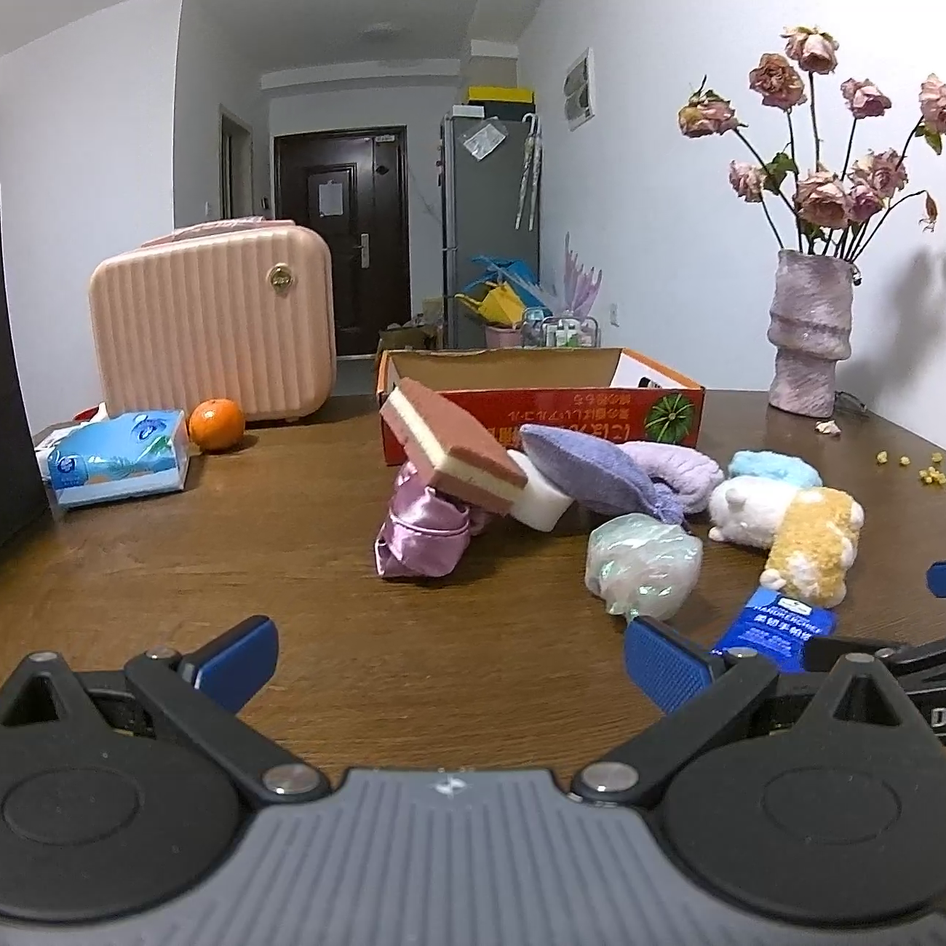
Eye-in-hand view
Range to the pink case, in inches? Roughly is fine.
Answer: Maybe 22 inches.
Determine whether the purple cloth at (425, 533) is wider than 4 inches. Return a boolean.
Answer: false
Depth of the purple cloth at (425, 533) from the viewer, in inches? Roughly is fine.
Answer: 12 inches from the camera.
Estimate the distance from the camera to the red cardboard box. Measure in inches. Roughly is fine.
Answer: Depth: 20 inches.
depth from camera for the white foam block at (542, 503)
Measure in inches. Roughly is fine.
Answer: About 14 inches.
